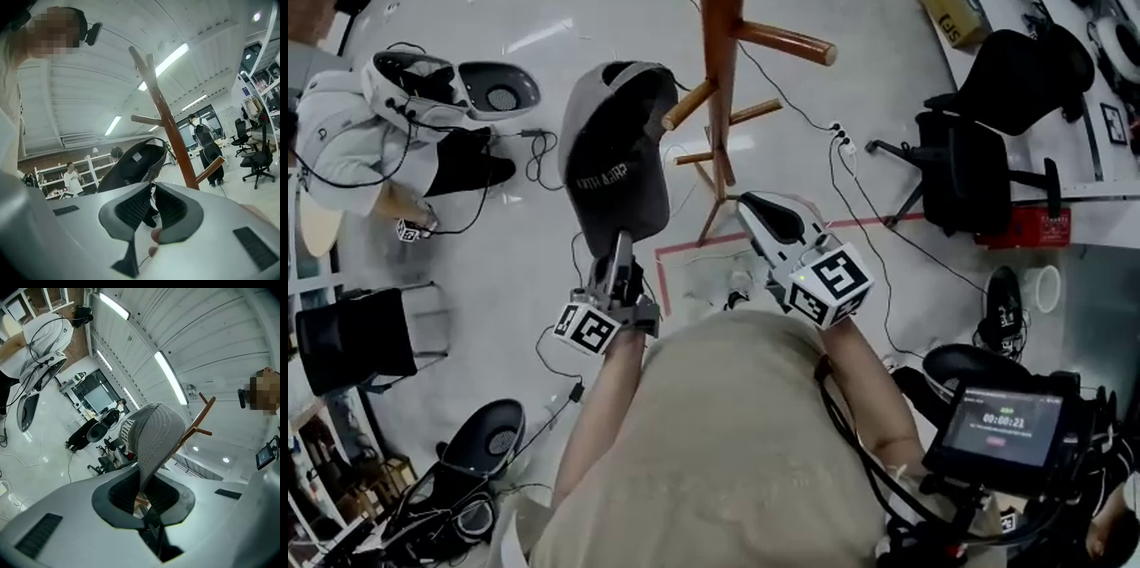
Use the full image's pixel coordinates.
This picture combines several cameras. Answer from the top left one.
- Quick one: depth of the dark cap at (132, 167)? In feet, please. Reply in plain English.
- The dark cap at (132, 167) lies at roughly 1.0ft from the camera.
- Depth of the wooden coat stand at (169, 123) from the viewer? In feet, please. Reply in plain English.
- The distance between the camera and the wooden coat stand at (169, 123) comes out to 0.6ft.
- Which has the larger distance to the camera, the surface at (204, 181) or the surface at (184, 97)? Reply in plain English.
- Measured from the camera, the farther of the surface at (204, 181) and the surface at (184, 97) is the surface at (184, 97).
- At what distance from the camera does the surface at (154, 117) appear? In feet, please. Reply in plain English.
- The depth of the surface at (154, 117) is 13.5ft.
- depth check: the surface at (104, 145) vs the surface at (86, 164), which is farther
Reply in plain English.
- Out of the surface at (104, 145) and the surface at (86, 164), the one further from the camera is the surface at (104, 145).
